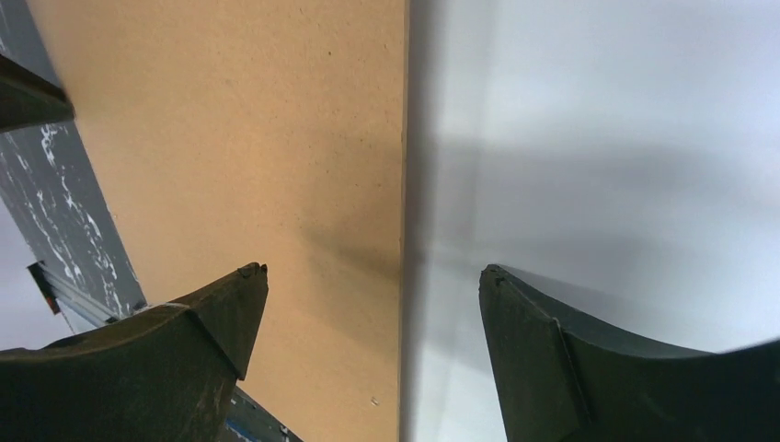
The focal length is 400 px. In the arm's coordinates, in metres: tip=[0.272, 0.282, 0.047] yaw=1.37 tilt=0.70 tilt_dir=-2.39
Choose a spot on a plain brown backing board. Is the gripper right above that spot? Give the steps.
Plain brown backing board: at (236, 94)
Where the gripper would land: (399, 248)
Error right in the picture ≈ -0.087 m
Error up in the picture ≈ 0.053 m
Picture right, in the arm's axes = (cos(yaw), sin(yaw)) = (cos(1.37), sin(1.37)) = (0.199, 0.980)
Picture up, in the arm's axes = (-sin(yaw), cos(yaw)) = (-0.980, 0.199)
Move = error right · picture right + error up · picture up = -0.087 · (0.199, 0.980) + 0.053 · (-0.980, 0.199) = (-0.069, -0.075) m
Target = tip + move = (0.272, 0.282) + (-0.069, -0.075) = (0.203, 0.207) m
Length of the move = √((-0.069)² + (-0.075)²) = 0.102 m
Lined up (within 0.02 m)? 0.102 ≥ 0.02, so no
